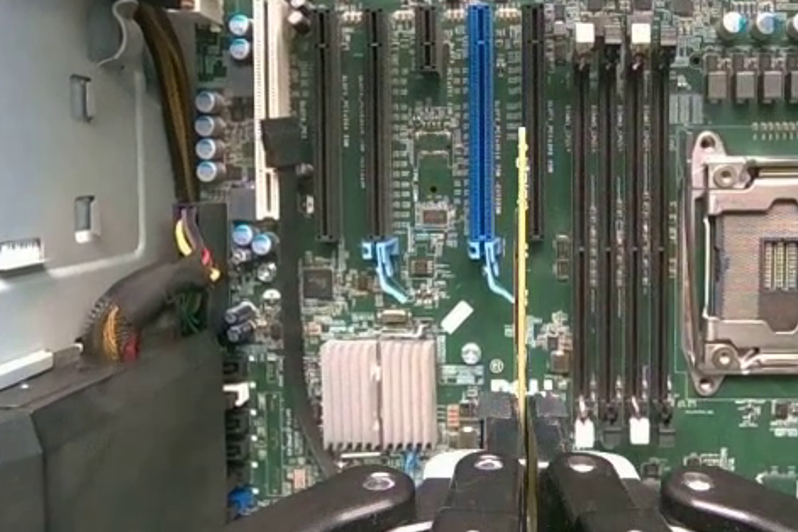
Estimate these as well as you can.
Q1. If you cut the photo vertically between the finned silver heatsink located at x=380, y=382 and the square metal-framed CPU socket, would the square metal-framed CPU socket be on the left-hand piece?
A1. No

Q2. If the finned silver heatsink were nudged slightly leftward in the image, would it get farther sideways from the square metal-framed CPU socket?
A2. Yes

